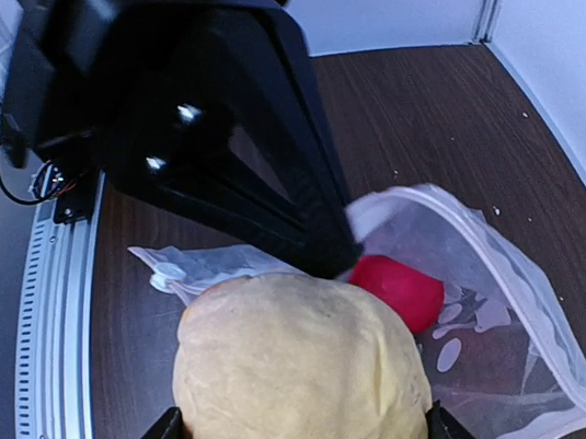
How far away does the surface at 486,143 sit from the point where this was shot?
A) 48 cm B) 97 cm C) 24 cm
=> A)
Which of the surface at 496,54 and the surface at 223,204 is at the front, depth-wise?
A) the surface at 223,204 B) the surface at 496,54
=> A)
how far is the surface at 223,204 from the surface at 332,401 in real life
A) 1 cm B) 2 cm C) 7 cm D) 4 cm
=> C)
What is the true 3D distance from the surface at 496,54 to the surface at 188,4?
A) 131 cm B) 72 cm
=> B)
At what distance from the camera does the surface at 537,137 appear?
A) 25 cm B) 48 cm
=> B)
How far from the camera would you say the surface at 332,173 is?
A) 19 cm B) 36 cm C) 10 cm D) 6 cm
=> C)
